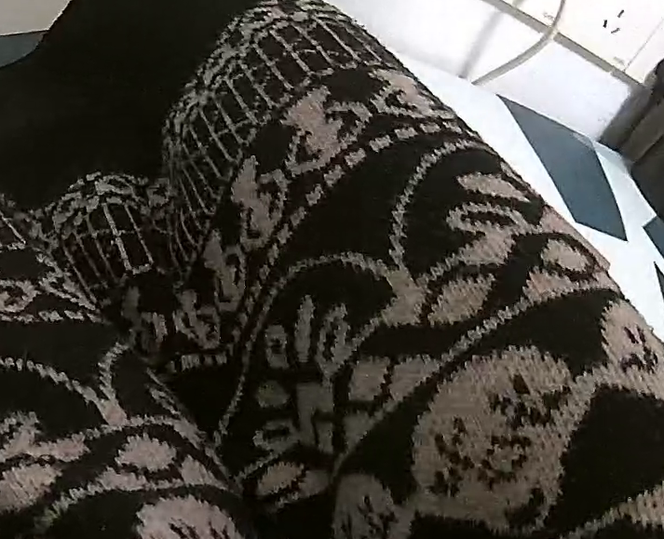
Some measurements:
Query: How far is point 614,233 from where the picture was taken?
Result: 0.450 m.
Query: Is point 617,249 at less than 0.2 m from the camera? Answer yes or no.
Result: No.
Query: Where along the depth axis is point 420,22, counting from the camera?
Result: 0.440 m.
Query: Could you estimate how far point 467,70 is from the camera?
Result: 0.482 m.
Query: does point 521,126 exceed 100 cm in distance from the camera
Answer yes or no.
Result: No.
